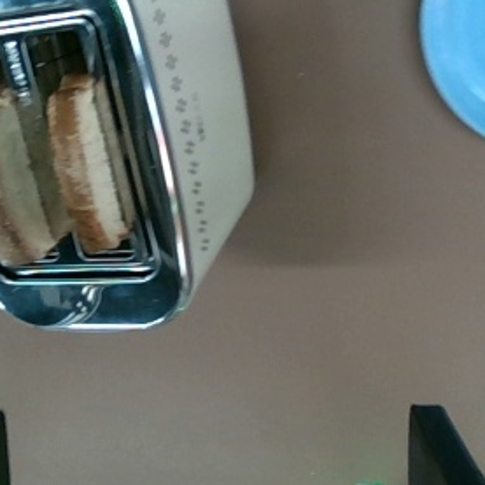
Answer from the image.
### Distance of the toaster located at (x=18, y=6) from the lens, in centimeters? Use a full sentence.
The distance between the lens and the toaster located at (x=18, y=6) is 36.2 centimeters.

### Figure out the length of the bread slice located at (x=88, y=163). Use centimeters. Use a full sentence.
Along its longest axis, the bread slice located at (x=88, y=163) measures 9.8 centimeters.

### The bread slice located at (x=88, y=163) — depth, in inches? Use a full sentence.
In this image, the depth of the bread slice located at (x=88, y=163) is roughly 13.9 inches.

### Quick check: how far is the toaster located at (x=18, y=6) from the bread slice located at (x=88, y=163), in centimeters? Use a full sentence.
Measured point to point, the toaster located at (x=18, y=6) and the bread slice located at (x=88, y=163) are 9.4 centimeters apart.

